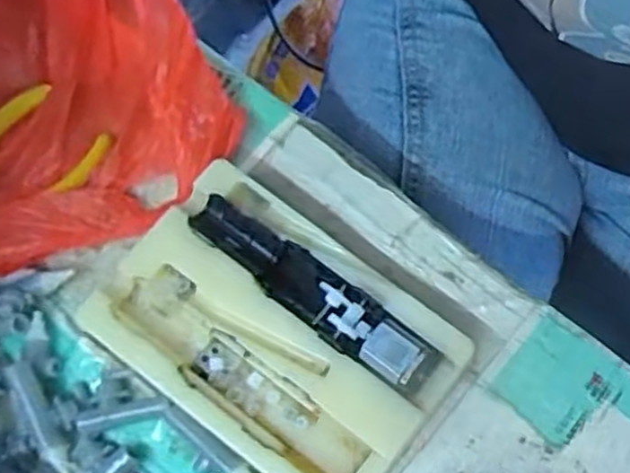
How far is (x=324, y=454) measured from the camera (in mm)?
269

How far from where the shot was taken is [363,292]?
283mm

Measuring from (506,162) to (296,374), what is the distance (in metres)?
0.167

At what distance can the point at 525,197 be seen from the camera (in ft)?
1.189

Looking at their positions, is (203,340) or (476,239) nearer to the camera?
(203,340)

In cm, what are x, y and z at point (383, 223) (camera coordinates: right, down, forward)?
(3.2, -0.5, 31.3)

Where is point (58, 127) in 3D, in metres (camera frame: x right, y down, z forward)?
(-0.111, -0.047, 0.358)

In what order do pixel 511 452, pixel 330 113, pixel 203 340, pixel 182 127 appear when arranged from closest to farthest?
1. pixel 511 452
2. pixel 203 340
3. pixel 182 127
4. pixel 330 113

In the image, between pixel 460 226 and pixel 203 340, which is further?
pixel 460 226

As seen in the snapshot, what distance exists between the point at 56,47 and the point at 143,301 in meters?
0.133

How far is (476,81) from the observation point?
1.216ft

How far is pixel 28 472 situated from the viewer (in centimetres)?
30.5

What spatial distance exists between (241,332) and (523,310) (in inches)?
4.59

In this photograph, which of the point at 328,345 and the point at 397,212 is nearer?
the point at 328,345

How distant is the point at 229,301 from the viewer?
295mm

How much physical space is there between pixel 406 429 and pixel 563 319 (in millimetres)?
82

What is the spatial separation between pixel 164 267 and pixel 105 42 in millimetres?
131

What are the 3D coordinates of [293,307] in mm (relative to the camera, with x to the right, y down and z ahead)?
(-7, 29, 284)

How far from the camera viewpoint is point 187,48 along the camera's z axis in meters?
0.336

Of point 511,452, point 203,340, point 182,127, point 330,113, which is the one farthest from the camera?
point 330,113

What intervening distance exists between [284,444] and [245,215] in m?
0.099

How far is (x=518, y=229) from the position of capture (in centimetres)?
35.8

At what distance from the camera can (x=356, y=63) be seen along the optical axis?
406mm
